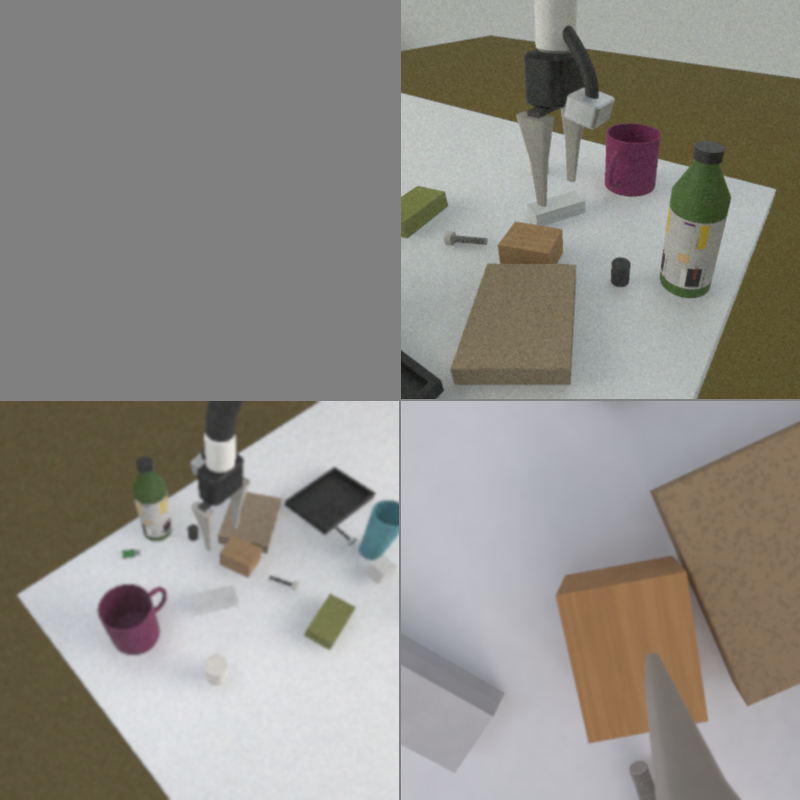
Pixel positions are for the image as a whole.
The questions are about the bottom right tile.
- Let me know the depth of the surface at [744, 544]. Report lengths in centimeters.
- around 17.4 cm
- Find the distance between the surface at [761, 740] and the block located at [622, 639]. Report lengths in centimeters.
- around 11.3 cm
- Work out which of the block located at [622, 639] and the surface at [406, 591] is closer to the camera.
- the block located at [622, 639]
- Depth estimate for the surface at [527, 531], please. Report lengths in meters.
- around 0.199 m
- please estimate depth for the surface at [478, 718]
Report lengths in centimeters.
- around 20.1 cm
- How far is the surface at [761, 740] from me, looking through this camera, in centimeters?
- around 22.7 cm
